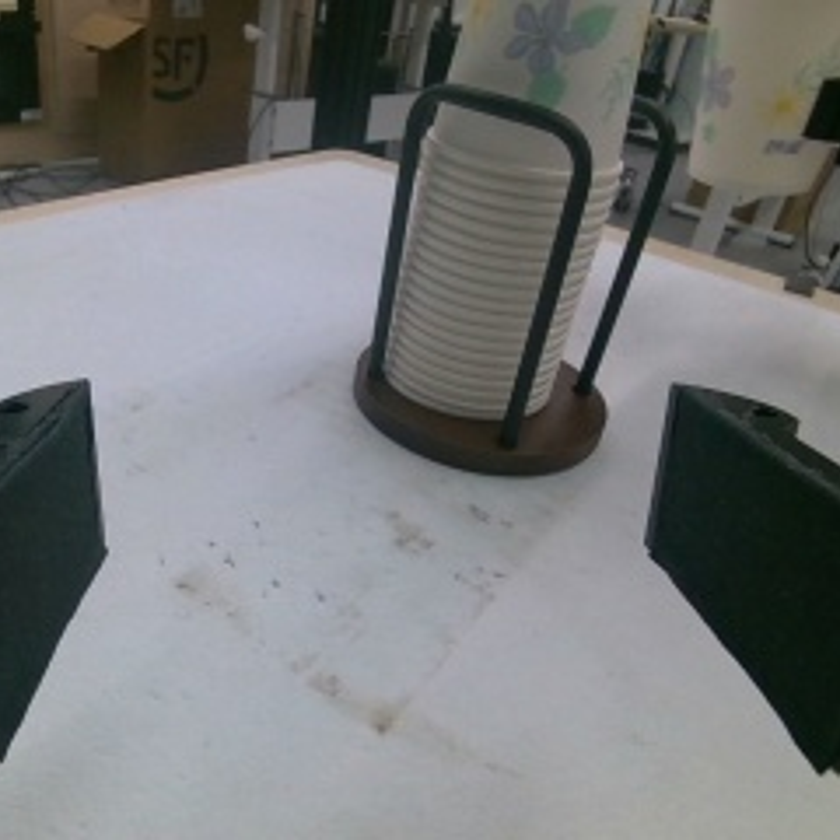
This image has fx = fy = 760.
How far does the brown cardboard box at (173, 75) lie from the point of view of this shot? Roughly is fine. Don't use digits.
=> Two hundred fifty-four centimetres.
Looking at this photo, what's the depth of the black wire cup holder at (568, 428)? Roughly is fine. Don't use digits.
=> Thirty-one centimetres.
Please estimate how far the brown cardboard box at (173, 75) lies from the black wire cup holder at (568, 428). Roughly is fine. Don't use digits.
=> Two hundred fifty-eight centimetres.
